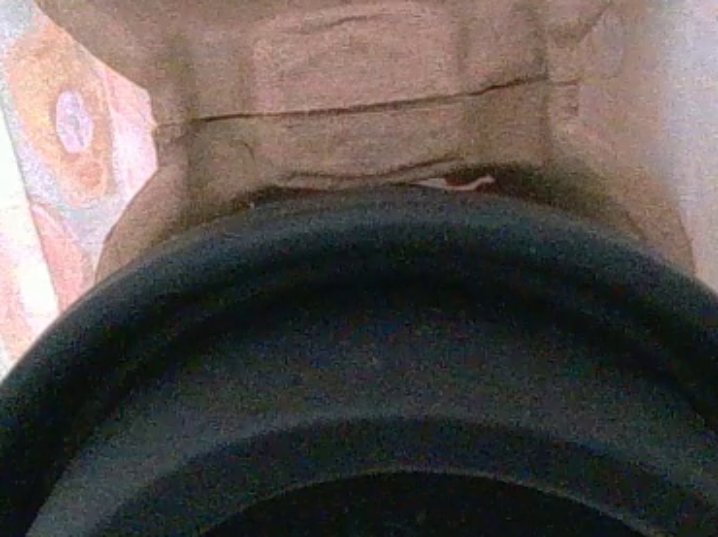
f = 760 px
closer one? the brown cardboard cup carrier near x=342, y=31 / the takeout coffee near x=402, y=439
The takeout coffee
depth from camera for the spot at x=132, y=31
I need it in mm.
99 millimeters
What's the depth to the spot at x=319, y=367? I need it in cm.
6.1 centimeters
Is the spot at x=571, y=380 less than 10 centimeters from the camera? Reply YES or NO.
YES
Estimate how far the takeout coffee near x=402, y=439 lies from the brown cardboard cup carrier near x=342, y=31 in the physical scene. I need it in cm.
6.1 centimeters
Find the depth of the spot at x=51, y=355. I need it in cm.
6.7 centimeters
